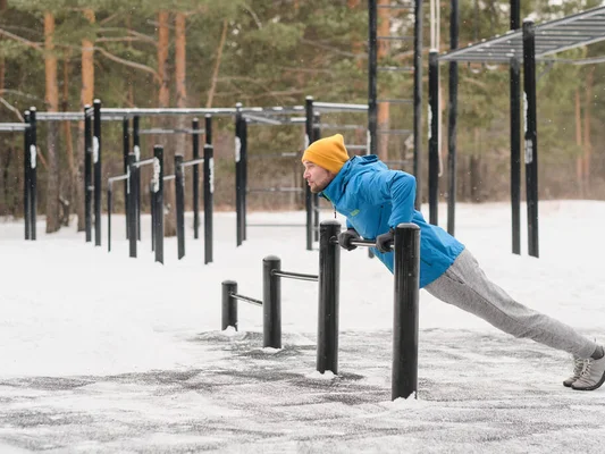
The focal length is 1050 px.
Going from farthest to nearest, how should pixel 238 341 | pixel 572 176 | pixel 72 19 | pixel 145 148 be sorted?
pixel 572 176, pixel 145 148, pixel 72 19, pixel 238 341

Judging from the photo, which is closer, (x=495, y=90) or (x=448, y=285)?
(x=448, y=285)

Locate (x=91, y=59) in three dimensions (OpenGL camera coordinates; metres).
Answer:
(-5.18, 4.11, -25.74)

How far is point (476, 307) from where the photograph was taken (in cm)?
571

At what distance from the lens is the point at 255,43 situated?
3227 cm

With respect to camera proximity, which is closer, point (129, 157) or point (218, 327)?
point (218, 327)

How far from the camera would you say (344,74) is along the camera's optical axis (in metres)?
27.5

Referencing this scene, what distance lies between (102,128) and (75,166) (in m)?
1.55

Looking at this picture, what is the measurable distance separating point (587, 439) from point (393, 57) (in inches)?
931

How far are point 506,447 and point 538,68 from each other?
22.9m

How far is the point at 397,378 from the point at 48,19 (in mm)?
21869

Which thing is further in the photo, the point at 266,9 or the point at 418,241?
the point at 266,9

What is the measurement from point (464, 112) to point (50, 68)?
11997 mm

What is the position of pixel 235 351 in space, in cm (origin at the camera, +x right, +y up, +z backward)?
(-49, -92, -772)

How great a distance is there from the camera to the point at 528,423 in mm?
5075

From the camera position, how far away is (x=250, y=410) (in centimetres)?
545

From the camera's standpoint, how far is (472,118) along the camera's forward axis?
30747 millimetres

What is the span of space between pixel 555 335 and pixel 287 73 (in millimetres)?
29782

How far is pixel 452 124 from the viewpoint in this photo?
613 inches

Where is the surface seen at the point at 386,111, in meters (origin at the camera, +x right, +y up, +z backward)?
(2.19, 3.01, -27.32)

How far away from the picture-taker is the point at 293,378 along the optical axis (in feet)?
21.4

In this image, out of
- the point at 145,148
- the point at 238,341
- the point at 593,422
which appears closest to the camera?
the point at 593,422

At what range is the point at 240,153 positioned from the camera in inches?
645
